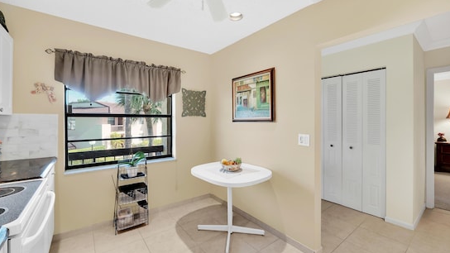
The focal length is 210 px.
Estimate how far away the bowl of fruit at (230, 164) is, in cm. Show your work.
Edge pixels: (221, 166), (241, 164)
Physical size ≈ 24.3 cm
Size in pixels = √((241 − 221)² + (166 − 164)²) = 20 px
Distance from the camera = focal length × physical size ÷ size in pixels = 210 × 24.3 ÷ 20 = 255.2 cm
